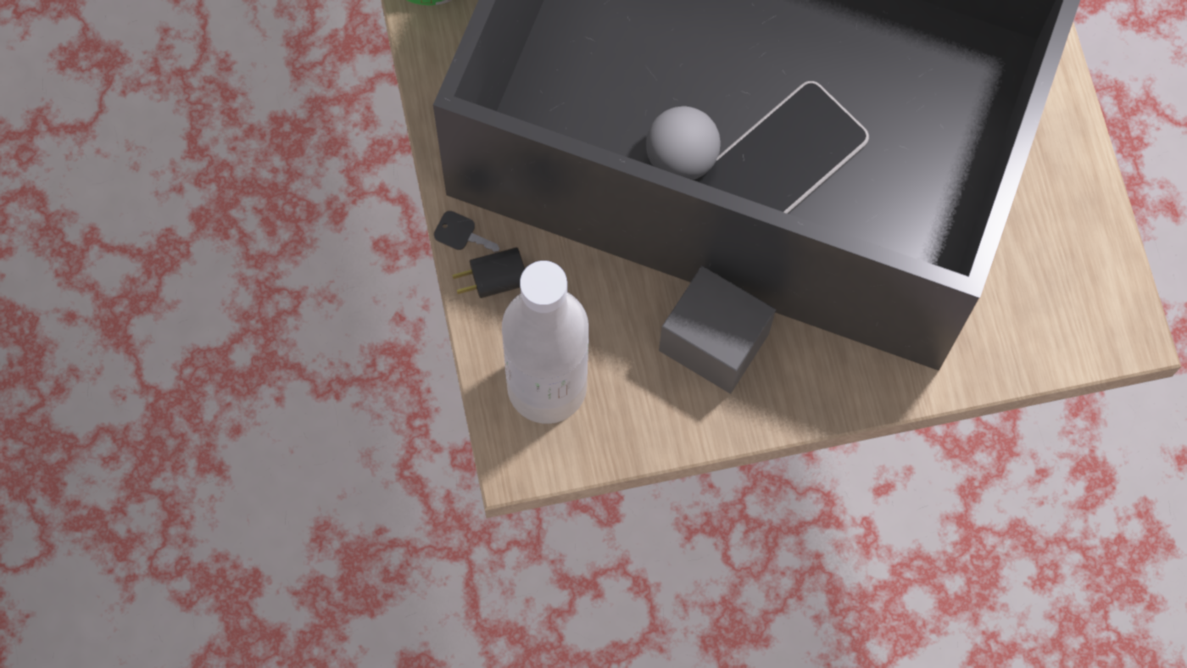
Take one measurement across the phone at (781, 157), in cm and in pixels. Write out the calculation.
Physical span ≈ 7.0 cm
Edge pixels: (754, 126), (812, 192)
Span in the image = √((812 - 754)² + (192 - 126)²) = 88 px
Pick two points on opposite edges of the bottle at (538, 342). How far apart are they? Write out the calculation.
Physical span ≈ 5.8 cm
Edge pixels: (503, 342), (587, 342)
Span in the image = 587 - 503 = 84 px
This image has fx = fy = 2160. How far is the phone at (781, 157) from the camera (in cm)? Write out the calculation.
Depth = focal length · physical span / span in the image = 2160 · 7.0 / 88 = 171.8 cm
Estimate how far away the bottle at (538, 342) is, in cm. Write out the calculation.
Depth = focal length · physical span / span in the image = 2160 · 5.8 / 84 = 149.1 cm
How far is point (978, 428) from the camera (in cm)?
253.7
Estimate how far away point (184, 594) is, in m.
2.47
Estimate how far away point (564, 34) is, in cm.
170.7
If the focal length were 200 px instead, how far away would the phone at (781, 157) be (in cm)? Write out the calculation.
Depth = focal length · physical span / span in the image = 200 · 7.0 / 88 = 15.9 cm
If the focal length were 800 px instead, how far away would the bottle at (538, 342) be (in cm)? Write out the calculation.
Depth = focal length · physical span / span in the image = 800 · 5.8 / 84 = 55.2 cm
